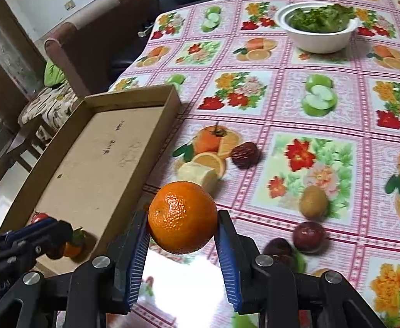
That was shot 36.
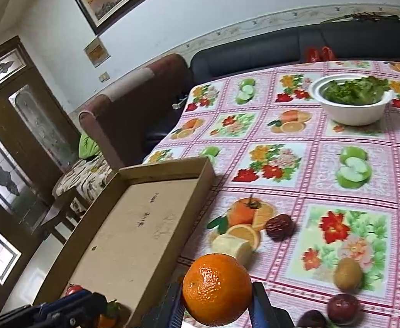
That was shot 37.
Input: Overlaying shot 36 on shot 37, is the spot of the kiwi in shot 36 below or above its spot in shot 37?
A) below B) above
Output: B) above
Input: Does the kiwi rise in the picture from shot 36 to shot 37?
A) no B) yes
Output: A) no
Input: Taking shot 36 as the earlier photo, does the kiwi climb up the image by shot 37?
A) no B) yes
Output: A) no
